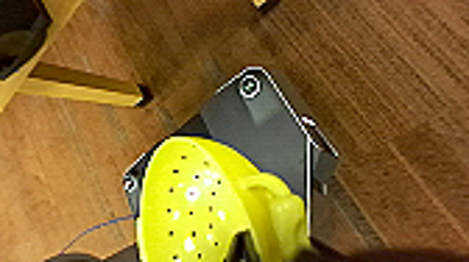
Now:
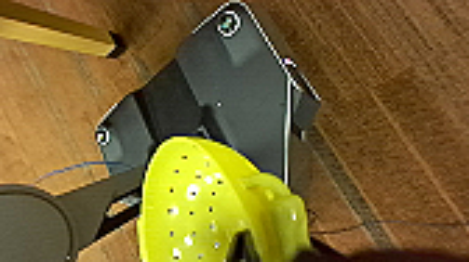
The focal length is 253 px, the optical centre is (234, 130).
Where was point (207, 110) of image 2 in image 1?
hidden
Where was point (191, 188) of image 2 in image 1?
moved
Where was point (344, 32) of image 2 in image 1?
[358, 87]
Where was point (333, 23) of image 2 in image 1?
[346, 79]
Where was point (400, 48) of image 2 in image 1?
[414, 104]
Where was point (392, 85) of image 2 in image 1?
[409, 137]
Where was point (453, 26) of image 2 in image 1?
[464, 84]
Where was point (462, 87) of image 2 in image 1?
out of view
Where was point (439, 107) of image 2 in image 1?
[460, 160]
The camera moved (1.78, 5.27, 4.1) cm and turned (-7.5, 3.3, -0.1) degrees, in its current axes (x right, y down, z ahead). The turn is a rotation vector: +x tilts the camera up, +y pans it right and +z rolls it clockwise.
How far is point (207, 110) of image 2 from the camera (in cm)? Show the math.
Match in image 1: hidden, so can't triangulate
Depth by eye ≈ 61.8 cm
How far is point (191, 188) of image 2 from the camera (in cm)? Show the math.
Match in image 1: it moved, so can't triangulate
Depth by eye ≈ 18.9 cm
